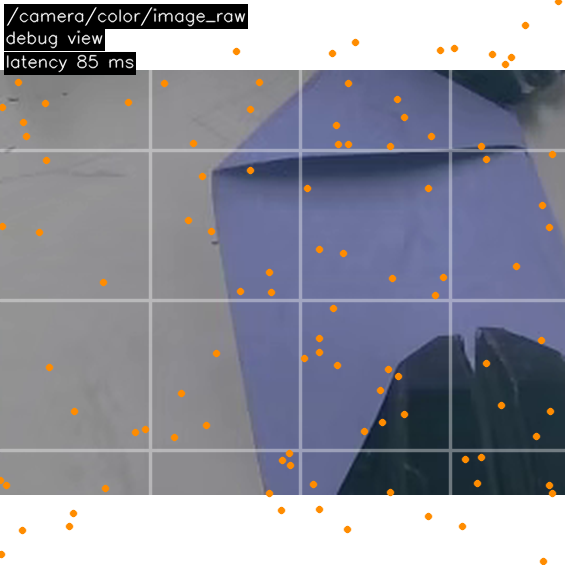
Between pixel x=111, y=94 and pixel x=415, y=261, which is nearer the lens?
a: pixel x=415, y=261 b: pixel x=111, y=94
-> a
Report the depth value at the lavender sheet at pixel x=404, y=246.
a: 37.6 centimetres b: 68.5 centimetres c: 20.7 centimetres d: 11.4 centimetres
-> d
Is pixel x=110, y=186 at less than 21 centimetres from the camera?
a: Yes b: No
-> a
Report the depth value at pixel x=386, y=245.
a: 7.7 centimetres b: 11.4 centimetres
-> b
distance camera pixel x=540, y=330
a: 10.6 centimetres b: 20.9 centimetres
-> a
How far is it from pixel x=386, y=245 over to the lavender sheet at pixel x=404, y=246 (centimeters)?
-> 0.3 centimetres
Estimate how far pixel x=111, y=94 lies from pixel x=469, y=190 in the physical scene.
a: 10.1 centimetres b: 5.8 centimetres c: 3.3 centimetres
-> b
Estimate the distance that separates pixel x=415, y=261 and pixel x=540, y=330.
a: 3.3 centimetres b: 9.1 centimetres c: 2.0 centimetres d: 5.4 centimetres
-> c
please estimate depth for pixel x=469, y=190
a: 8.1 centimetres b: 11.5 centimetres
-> b
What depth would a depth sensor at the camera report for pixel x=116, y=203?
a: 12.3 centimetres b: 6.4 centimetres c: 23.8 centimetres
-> a
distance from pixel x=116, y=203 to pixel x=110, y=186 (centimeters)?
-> 0.3 centimetres
